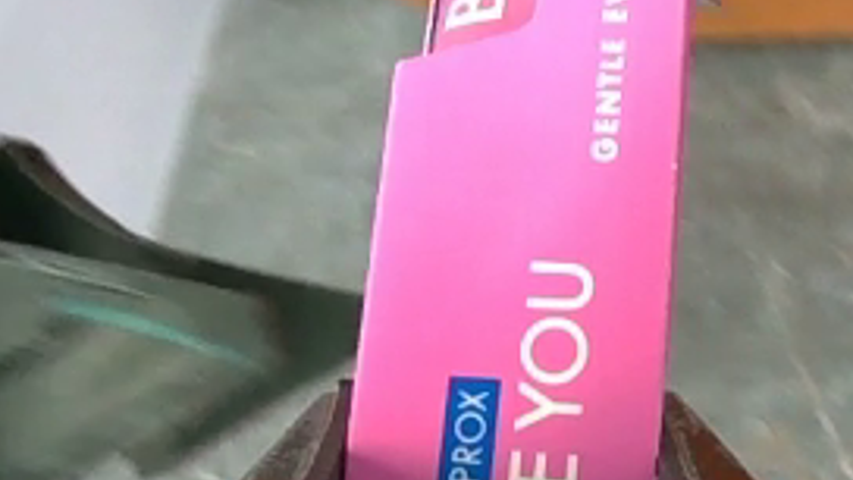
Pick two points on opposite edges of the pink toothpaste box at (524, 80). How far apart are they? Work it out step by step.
True size ~ 3.1 cm
Edges: (399, 70), (684, 93)
Apparent size = sqrt((684 - 399)**2 + (93 - 70)**2) = 286 px
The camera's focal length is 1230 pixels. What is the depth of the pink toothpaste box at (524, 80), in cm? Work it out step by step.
Distance = focal length * true size / apparent size = 1230 * 3.1 / 286 = 13.3 cm
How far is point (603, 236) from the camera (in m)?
0.124
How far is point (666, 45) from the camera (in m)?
0.130
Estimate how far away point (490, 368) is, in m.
0.123
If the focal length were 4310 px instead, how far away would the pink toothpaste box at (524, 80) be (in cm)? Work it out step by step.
Distance = focal length * true size / apparent size = 4310 * 3.1 / 286 = 46.7 cm
